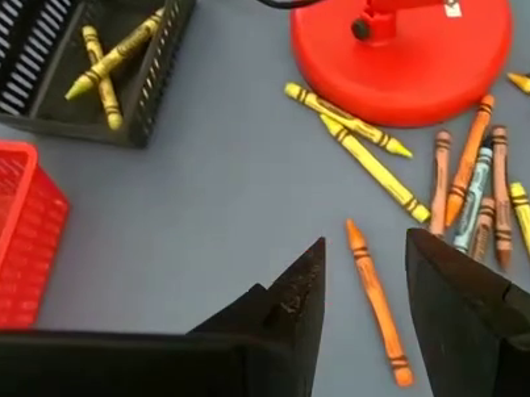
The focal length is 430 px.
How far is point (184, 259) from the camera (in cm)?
24.7
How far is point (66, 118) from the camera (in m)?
0.274
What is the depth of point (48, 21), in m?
0.284
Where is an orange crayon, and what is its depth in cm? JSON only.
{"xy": [485, 107], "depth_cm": 27.0}
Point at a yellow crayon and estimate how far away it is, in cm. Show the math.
Pixel: (301, 93)
Endpoints: (285, 85), (412, 155)
Span in the image = sqrt((412 - 285)^2 + (155 - 85)^2) = 145 px
Actual span: about 9.2 cm
Distance = focal length * actual span / span in the image = 430 * 9.2 / 145 = 27.3 cm
